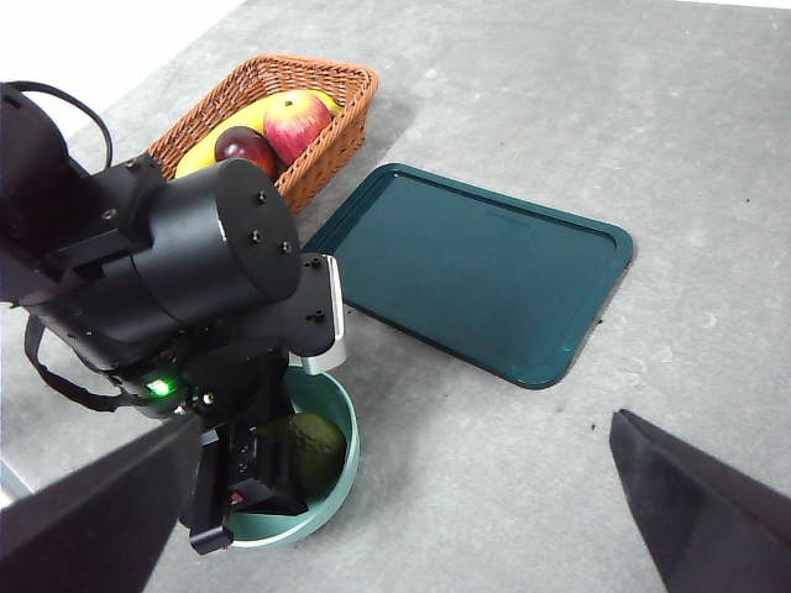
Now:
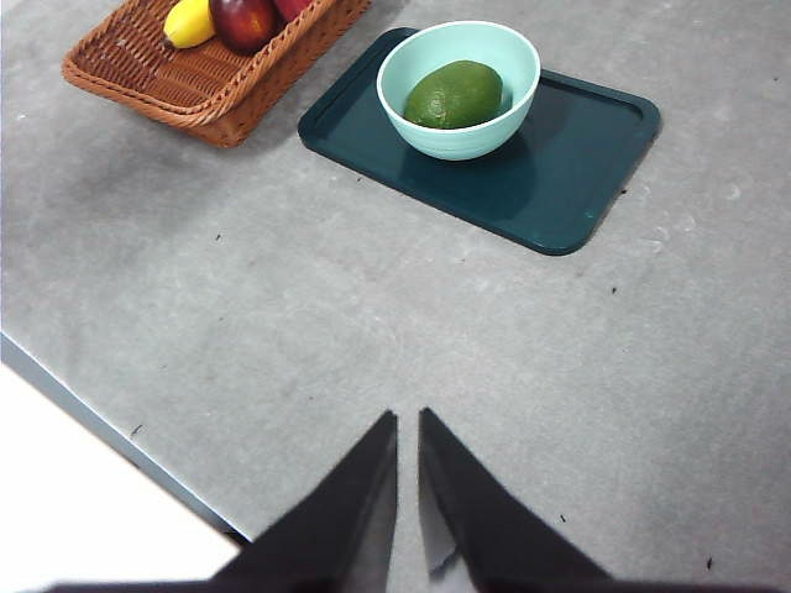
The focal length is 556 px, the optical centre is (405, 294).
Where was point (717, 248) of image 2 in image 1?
[695, 381]
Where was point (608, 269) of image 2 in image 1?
[587, 404]
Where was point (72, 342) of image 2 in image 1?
hidden
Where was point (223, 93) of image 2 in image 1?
hidden
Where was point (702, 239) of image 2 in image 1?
[679, 370]
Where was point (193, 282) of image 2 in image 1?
hidden
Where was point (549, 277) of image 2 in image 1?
[529, 412]
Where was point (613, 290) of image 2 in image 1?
[592, 427]
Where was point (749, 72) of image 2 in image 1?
[722, 194]
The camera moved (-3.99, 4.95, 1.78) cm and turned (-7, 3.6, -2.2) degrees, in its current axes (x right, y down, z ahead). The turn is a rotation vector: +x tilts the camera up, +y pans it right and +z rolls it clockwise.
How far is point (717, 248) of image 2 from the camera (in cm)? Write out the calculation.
Same point in image 1: (695, 381)
Lens distortion: small
With the camera's turn undone = (695, 381) rotated by (7, -3.6, 2.2) degrees = (647, 321)
Parallax in y = 321 - 248 = 73 px
Pixels from centre = 321 - 294 = 27 px
Depth = (focal length * move down - pixels from centre * move ahead) / parallax = (556 * 4.95 - 27 * 1.78) / 73 = (2752.2 - 48.06) / 73 = 2704.14 / 73 = 37.0 cm
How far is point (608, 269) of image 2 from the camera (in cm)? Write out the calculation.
Same point in image 1: (587, 404)
Lens distortion: small
With the camera's turn undone = (587, 404) rotated by (7, -3.6, 2.2) degrees = (543, 339)
Parallax in y = 339 - 269 = 70 px
Pixels from centre = 339 - 294 = 45 px
Depth = (focal length * move down - pixels from centre * move ahead) / parallax = (556 * 4.95 - 45 * 1.78) / 70 = (2752.2 - 80.1) / 70 = 2672.1 / 70 = 38.2 cm
